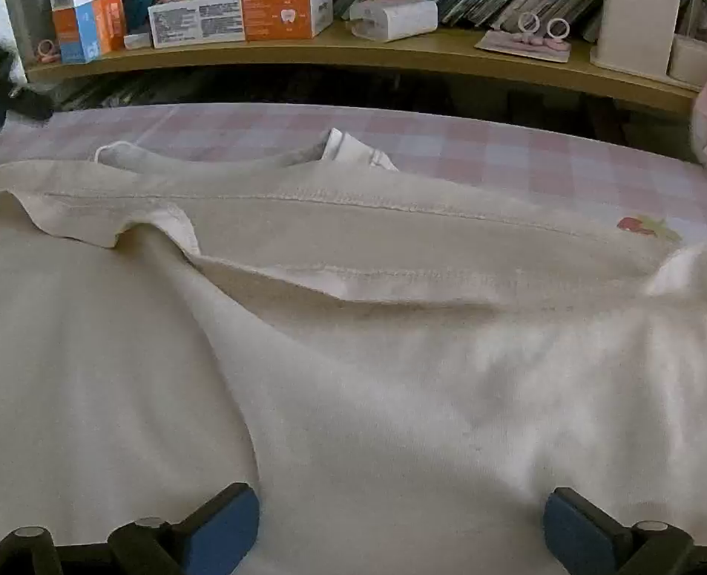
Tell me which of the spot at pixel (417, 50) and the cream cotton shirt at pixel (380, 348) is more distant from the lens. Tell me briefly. It would be the spot at pixel (417, 50).
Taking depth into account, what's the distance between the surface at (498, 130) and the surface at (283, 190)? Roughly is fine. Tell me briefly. My estimate is 17 centimeters.
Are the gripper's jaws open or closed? Open, spread wide apart
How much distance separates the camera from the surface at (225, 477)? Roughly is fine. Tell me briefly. 16 centimeters.
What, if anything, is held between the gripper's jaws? Nothing appears to be gripped
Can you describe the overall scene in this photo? A large cream fabric item, which looks like a garment, lies spread out on a surface covered with a pink and white checked cloth. Behind it is a wooden shelf holding boxes and other small items. Two dark gripper jaws with blue pads reach in from the bottom corners.
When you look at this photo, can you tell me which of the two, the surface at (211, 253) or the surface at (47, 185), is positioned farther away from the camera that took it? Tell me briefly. The surface at (47, 185), it's more distant.
